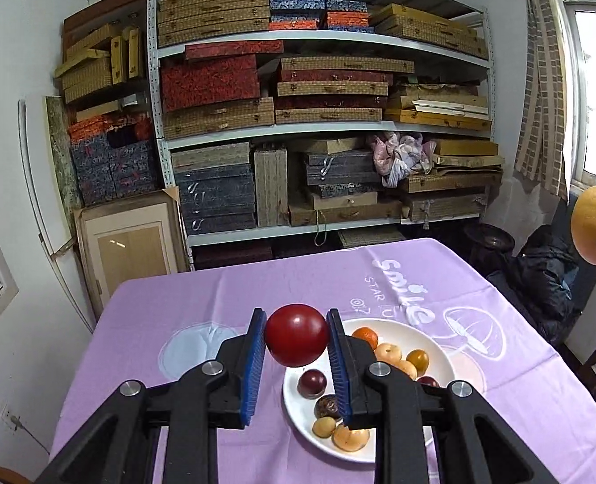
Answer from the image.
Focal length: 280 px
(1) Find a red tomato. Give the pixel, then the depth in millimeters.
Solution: <296, 341>, 107 mm
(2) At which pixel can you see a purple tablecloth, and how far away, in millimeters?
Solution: <215, 296>, 606 mm
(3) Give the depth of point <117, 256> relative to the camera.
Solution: 1229 mm.
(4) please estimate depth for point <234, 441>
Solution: 302 mm.
